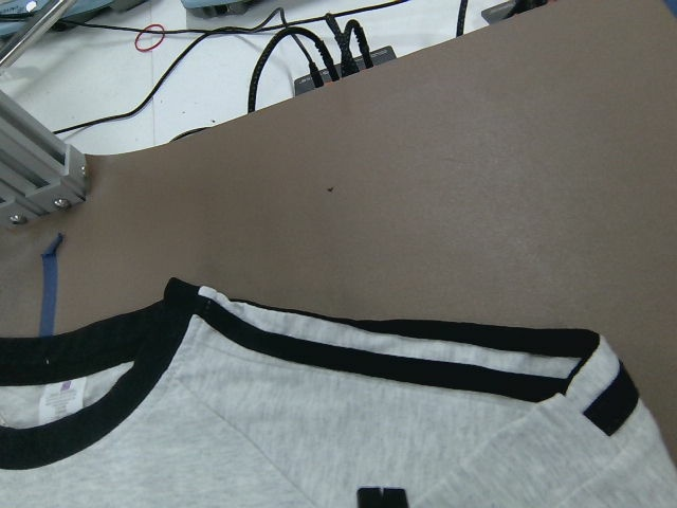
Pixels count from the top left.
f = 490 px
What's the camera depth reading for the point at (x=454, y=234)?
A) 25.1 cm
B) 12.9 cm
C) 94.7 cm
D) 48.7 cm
A
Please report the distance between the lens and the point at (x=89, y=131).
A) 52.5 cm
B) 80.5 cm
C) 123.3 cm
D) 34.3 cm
A
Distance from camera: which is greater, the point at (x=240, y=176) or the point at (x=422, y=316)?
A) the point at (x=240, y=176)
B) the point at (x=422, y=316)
A
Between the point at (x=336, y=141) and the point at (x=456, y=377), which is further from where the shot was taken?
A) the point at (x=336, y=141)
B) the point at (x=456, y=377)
A
